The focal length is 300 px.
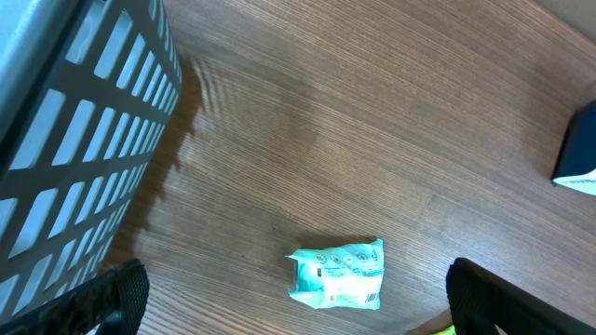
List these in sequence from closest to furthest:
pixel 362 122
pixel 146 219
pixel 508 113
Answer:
pixel 146 219, pixel 362 122, pixel 508 113

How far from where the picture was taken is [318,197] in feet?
1.142

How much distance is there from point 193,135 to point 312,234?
171 millimetres

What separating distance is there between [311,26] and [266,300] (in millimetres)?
313

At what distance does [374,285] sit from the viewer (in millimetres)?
330

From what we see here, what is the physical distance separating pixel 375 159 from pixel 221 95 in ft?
0.624

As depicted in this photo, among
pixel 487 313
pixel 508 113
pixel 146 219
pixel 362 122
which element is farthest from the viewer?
pixel 508 113

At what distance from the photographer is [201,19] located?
317mm

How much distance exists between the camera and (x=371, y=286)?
32.7 centimetres

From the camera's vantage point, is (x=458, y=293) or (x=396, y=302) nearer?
(x=458, y=293)

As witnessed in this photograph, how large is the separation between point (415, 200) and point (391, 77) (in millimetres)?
151

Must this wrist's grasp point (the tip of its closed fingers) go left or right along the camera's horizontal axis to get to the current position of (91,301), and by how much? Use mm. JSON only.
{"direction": "left", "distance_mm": 49}

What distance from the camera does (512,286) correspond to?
0.236ft

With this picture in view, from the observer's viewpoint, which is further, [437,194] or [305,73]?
[437,194]

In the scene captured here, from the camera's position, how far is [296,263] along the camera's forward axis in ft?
1.139

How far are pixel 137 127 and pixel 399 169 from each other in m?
0.281

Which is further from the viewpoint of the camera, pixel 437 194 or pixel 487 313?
pixel 437 194

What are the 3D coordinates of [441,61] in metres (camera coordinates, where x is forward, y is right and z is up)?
(0.367, 0.174, 0.131)

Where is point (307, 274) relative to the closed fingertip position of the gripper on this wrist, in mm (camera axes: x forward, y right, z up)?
(222, 10, -78)

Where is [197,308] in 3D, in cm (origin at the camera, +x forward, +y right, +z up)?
(33.0, -11.1, -15.4)

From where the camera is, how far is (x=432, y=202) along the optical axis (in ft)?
1.226

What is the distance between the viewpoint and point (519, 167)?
1.290 feet

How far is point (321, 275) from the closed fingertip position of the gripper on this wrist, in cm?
22.9

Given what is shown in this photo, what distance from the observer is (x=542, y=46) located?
0.391m

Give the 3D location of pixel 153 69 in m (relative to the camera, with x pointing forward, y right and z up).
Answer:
(0.193, -0.094, 0.064)

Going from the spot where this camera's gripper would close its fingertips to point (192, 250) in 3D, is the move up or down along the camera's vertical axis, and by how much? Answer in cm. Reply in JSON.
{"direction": "down", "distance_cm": 5.5}

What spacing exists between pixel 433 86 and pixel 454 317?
0.334 m
